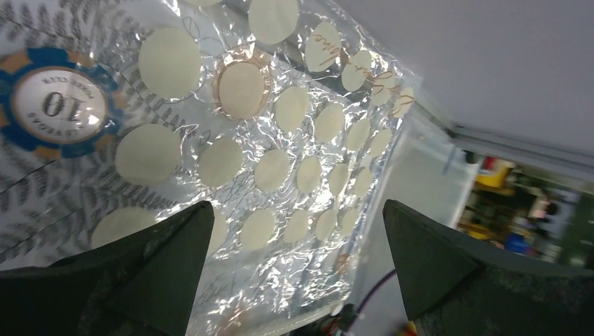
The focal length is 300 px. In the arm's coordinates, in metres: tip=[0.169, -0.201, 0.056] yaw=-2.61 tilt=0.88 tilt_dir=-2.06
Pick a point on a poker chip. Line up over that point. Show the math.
Poker chip: at (62, 104)
Spot straight below the gripper: (235, 175)
Gap right in the image ~ -0.071 m
Gap up in the image ~ 0.056 m
Image right, in the arm's axes = (cos(yaw), sin(yaw)) = (cos(-2.61), sin(-2.61)) = (-0.862, -0.507)
Image up, in the arm's axes = (-sin(yaw), cos(yaw)) = (0.507, -0.862)
Move = gap right * image right + gap up * image up = -0.071 * (-0.862, -0.507) + 0.056 * (0.507, -0.862) = (0.090, -0.012) m
Goal = tip + move = (0.169, -0.201) + (0.090, -0.012) = (0.259, -0.213) m
Distance to move = sqrt(0.090**2 + (-0.012)**2) = 0.091 m
Already lined up (within 0.02 m)? 0.091 >= 0.02, so no
